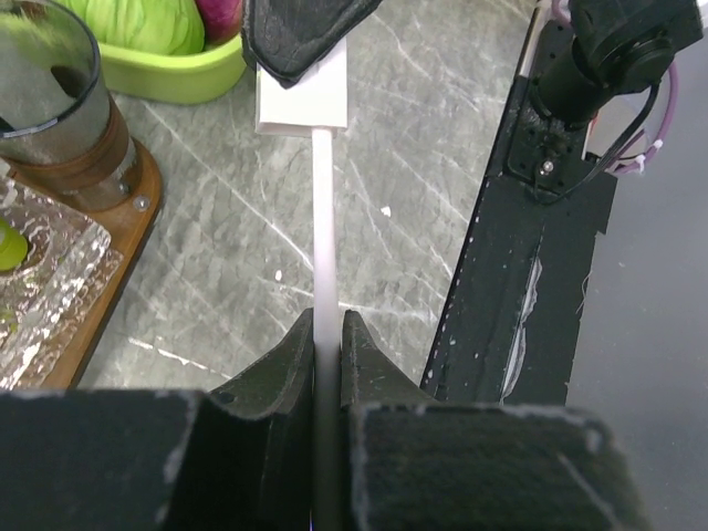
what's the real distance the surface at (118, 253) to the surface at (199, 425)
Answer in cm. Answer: That's roughly 29.8 cm.
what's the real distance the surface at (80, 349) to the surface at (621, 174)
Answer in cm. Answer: That's roughly 48.7 cm.
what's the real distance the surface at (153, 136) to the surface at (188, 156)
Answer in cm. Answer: That's roughly 3.3 cm.
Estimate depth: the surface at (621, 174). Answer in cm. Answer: That's 42.4 cm.
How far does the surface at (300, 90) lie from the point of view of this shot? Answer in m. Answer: About 0.107 m from the camera.
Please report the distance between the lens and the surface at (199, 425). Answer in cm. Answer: That's 3.3 cm.
